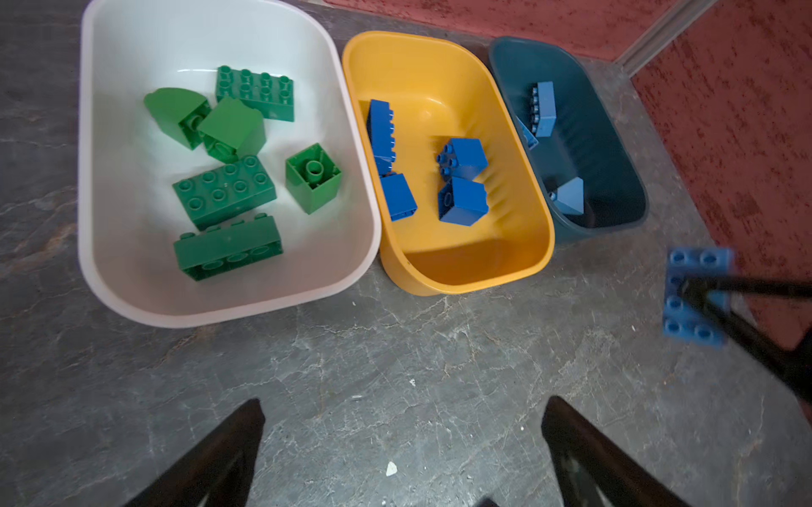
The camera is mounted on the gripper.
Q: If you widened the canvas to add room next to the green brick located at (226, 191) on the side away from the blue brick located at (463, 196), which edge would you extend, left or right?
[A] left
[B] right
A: [A]
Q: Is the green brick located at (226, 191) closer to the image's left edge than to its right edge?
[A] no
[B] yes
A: [B]
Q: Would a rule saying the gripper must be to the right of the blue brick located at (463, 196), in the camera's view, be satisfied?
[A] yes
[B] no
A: [B]
